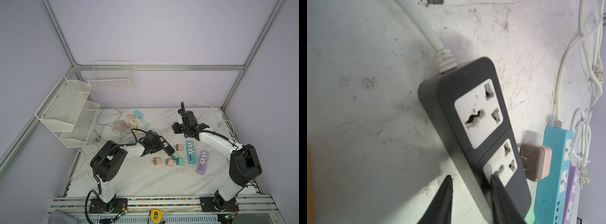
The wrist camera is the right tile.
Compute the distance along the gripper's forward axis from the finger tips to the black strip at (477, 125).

0.9 cm

